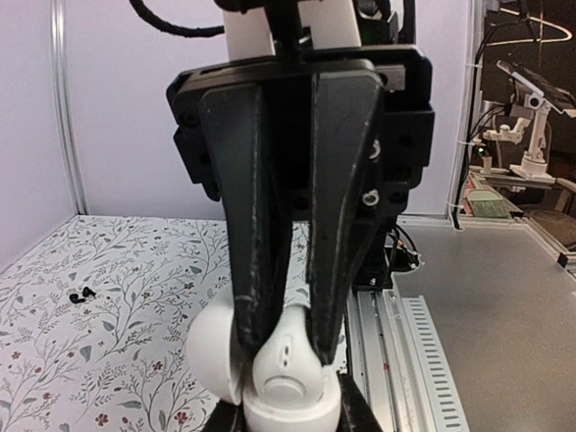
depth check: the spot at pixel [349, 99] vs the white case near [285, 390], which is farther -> The spot at pixel [349, 99].
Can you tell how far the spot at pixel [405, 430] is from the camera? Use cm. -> About 29.1 centimeters.
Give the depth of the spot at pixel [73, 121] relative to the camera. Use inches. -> About 30.3 inches.
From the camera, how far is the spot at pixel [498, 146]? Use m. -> About 1.127 meters.
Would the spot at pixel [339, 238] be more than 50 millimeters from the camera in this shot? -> Yep.
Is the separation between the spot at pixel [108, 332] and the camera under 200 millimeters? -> Nope.
